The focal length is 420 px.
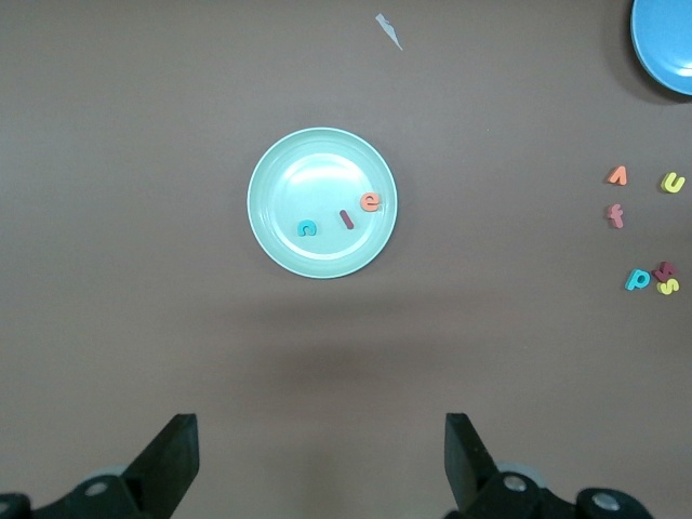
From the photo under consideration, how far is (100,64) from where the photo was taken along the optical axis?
55.1cm

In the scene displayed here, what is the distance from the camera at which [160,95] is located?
1.825 ft

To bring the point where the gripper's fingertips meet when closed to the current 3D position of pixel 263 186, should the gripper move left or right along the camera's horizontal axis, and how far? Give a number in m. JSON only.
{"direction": "left", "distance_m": 0.104}

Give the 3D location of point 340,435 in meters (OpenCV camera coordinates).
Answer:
(-0.014, 0.255, 0.623)

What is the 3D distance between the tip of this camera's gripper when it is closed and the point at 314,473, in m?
0.534

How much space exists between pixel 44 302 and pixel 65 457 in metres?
0.242

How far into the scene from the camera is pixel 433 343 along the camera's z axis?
603 mm

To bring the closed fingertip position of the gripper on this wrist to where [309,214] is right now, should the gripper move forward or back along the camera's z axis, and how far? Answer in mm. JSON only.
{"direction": "forward", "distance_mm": 408}

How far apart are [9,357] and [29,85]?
15.14 inches

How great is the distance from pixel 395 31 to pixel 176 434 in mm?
558

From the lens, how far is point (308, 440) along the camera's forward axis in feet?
2.049

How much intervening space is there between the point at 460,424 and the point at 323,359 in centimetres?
48.3

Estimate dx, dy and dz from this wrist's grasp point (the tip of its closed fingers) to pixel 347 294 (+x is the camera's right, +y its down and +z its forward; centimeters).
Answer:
(0.8, -1.9, 42.9)

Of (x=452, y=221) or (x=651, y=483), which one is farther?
(x=651, y=483)

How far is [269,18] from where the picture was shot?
21.36 inches

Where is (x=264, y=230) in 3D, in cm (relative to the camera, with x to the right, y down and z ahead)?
(-11.4, -4.5, 56.4)

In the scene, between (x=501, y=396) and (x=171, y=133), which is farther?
(x=501, y=396)

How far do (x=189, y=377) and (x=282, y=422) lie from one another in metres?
0.151

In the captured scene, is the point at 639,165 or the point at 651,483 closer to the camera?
the point at 639,165

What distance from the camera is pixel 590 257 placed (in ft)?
1.920

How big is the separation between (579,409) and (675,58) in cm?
49.7

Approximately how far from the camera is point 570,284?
59.1 centimetres

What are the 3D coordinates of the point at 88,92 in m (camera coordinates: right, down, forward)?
(-0.350, -0.230, 0.556)

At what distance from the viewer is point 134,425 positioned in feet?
2.042

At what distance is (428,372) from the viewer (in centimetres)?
60.9
